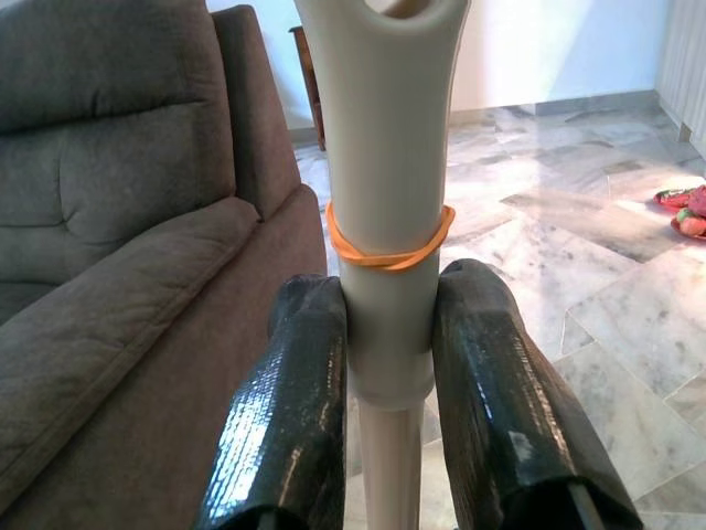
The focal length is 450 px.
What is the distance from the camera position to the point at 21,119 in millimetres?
855

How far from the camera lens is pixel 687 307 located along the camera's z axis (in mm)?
1096

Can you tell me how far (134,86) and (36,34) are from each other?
0.19 meters

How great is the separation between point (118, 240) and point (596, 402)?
3.255 feet

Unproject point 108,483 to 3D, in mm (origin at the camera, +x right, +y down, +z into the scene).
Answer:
(-294, 259, 532)

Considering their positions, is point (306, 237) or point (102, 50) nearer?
point (102, 50)

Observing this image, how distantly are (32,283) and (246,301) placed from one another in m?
0.50

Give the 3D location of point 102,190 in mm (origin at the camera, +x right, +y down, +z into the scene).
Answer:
(-464, -134, 816)

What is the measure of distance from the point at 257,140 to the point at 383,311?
84.6 centimetres

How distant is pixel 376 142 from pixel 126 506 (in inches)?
25.66

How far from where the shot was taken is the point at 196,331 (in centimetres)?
67.8

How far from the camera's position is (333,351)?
70mm

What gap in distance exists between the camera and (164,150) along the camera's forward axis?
791mm

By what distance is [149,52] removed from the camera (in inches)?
30.27

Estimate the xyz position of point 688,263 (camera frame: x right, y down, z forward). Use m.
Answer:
(0.908, -0.003, 1.226)

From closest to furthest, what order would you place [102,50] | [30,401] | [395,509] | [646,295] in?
[395,509]
[30,401]
[102,50]
[646,295]

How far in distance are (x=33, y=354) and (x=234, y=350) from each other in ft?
1.01

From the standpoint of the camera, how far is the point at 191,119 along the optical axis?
2.588 feet

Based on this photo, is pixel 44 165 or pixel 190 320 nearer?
pixel 190 320

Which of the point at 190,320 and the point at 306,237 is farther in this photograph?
the point at 306,237

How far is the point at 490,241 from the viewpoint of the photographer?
1.50m

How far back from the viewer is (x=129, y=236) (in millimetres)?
822

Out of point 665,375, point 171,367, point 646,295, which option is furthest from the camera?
point 646,295
